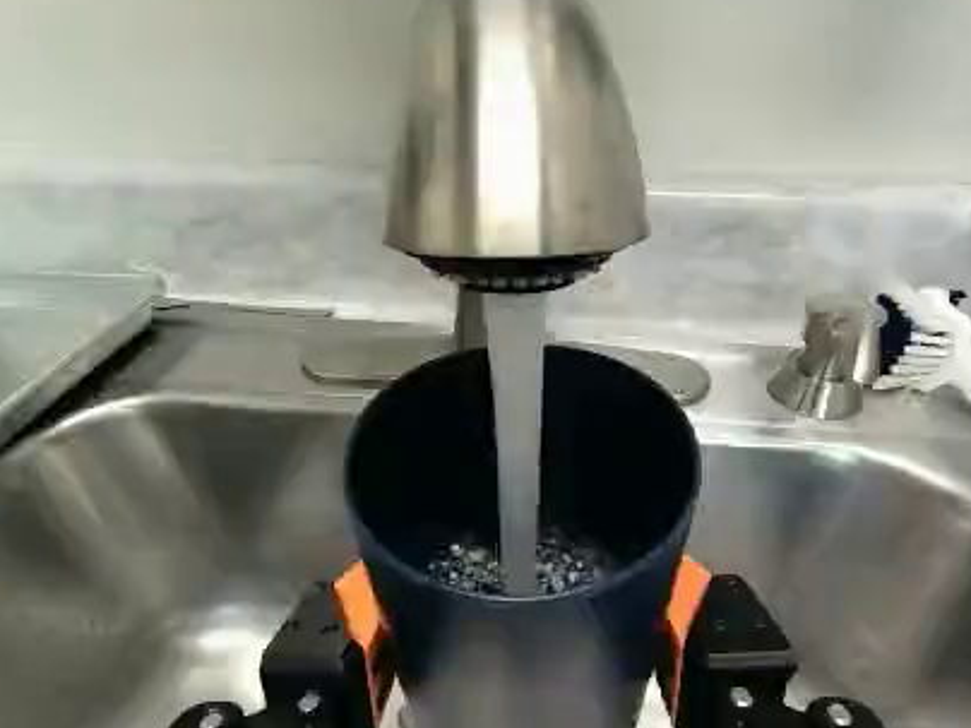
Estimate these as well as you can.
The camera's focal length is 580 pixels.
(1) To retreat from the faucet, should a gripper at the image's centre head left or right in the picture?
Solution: left
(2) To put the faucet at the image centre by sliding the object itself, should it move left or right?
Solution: left
